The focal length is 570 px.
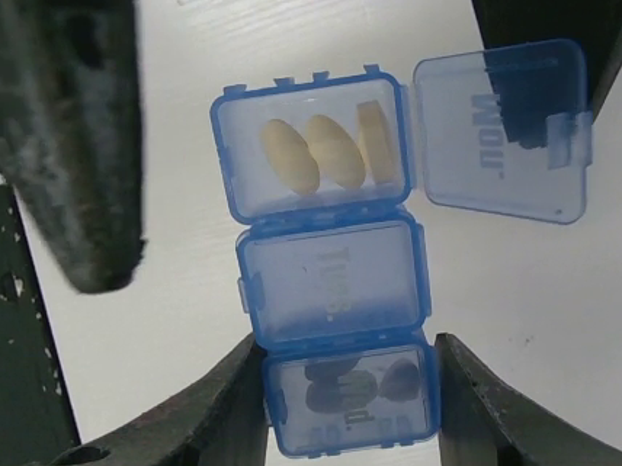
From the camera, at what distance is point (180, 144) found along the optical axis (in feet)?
1.100

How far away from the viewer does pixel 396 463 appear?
30.9cm

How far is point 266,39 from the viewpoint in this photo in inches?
12.77

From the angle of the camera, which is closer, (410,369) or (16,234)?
(410,369)

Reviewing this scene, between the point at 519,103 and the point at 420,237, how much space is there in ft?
0.122

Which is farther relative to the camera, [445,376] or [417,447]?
[417,447]

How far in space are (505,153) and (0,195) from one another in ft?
1.101

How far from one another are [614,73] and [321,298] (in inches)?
2.78

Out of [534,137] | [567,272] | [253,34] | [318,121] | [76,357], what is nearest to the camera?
[534,137]

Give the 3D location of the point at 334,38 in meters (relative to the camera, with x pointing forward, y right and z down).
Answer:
(0.316, 0.014, -0.106)

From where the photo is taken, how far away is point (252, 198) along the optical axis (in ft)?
0.403

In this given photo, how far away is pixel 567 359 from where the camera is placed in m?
0.290

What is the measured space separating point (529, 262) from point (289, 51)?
174mm

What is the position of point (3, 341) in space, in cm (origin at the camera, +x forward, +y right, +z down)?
(35.6, -18.3, 6.6)

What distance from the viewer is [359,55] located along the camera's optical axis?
31.3cm

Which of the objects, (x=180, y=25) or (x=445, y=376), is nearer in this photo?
(x=445, y=376)

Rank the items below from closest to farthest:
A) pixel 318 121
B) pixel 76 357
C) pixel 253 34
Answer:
pixel 318 121
pixel 253 34
pixel 76 357

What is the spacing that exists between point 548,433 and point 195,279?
27.4cm

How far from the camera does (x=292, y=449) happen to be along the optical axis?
13.0 centimetres

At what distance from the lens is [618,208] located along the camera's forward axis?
28.5 cm

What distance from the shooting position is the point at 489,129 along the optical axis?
10.2 centimetres

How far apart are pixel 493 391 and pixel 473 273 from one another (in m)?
0.209

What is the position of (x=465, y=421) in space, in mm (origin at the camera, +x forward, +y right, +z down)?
(101, 29, 35)
